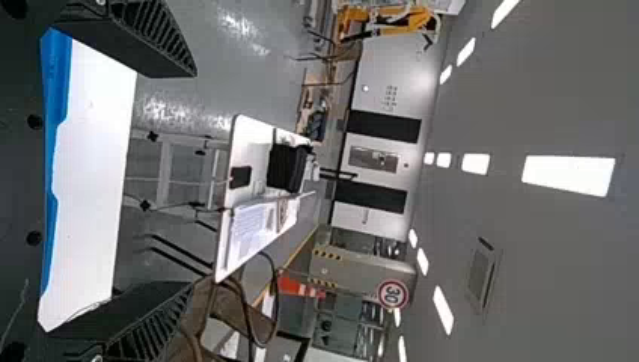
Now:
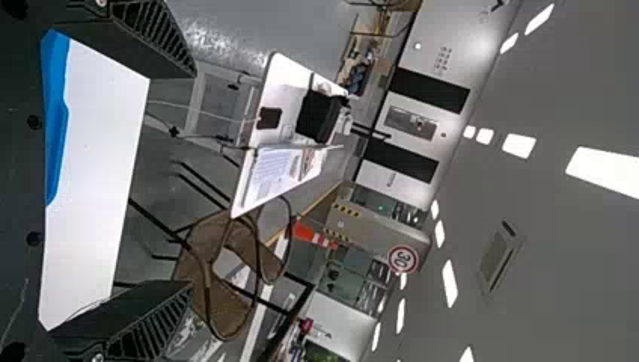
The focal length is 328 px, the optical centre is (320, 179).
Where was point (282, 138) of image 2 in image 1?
[255, 193]
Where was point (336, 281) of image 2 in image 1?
[330, 331]
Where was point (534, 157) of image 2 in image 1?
[491, 172]
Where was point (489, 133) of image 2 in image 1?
[446, 156]
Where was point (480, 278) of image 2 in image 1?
[471, 299]
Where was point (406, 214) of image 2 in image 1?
[386, 249]
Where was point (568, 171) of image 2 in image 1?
[524, 179]
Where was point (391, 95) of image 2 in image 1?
[349, 136]
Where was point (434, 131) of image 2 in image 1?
[397, 163]
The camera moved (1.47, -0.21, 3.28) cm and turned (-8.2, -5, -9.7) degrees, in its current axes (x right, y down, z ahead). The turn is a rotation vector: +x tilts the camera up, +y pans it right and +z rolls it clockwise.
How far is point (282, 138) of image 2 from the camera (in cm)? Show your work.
Same point in image 1: (255, 193)
Lens distortion: small
Without the rotation = (255, 193) rotated by (8.2, 5, 9.7) degrees = (286, 138)
Disparity in x = 286 - 282 = 4 px, too small to triangulate
Depth ≈ 136.4 cm
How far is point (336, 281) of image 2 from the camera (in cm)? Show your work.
Same point in image 1: (330, 331)
Lens distortion: small
Without the rotation = (330, 331) rotated by (8.2, 5, 9.7) degrees = (337, 280)
Disparity in x = 337 - 336 = 1 px, too small to triangulate
Depth ≈ 1037.2 cm
